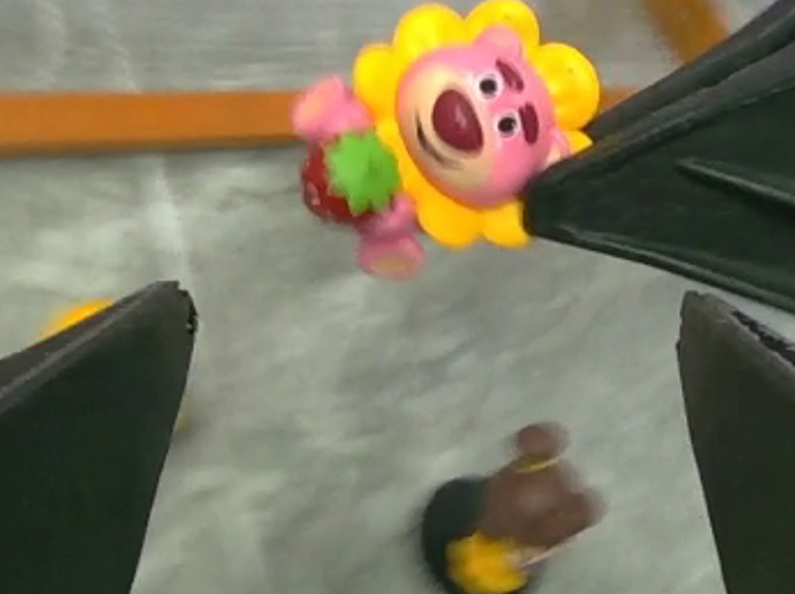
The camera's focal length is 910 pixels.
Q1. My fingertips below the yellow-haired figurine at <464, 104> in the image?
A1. Yes.

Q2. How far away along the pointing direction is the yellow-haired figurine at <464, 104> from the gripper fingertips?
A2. 55 mm in the pointing direction.

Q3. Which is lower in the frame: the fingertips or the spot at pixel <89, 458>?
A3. The spot at pixel <89, 458> is lower in the frame.

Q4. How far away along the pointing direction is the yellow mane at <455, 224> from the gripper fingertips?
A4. 41 mm in the pointing direction.

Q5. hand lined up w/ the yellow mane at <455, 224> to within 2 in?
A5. Yes.

